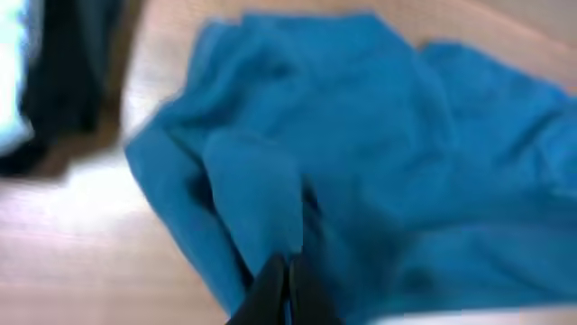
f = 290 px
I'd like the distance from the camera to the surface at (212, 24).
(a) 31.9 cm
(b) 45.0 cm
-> (a) 31.9 cm
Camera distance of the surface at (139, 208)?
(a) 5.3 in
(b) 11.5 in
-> (b) 11.5 in
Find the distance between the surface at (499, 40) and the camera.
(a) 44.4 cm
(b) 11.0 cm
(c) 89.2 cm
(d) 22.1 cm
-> (a) 44.4 cm
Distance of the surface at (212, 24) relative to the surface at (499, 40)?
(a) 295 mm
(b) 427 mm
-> (b) 427 mm
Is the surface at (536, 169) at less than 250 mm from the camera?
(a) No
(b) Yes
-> (a) No
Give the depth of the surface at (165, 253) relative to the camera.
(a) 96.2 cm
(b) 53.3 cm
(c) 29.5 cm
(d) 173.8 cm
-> (c) 29.5 cm
